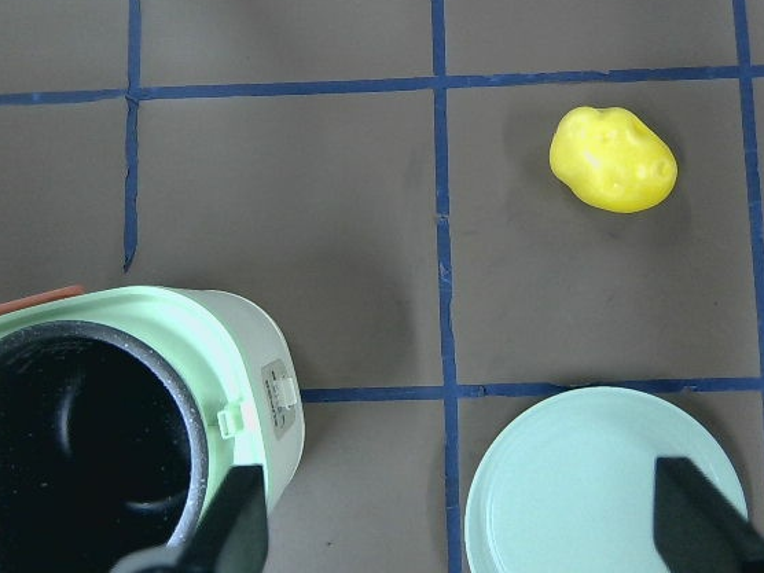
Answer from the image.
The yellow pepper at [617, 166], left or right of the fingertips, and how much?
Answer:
For the yellow pepper at [617, 166]: 13.4 centimetres right.
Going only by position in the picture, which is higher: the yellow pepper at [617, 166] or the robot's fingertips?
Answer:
The yellow pepper at [617, 166] is higher in the picture.
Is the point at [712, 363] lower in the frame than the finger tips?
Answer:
No.
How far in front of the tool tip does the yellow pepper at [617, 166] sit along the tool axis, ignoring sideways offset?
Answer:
29.5 centimetres in the pointing direction.
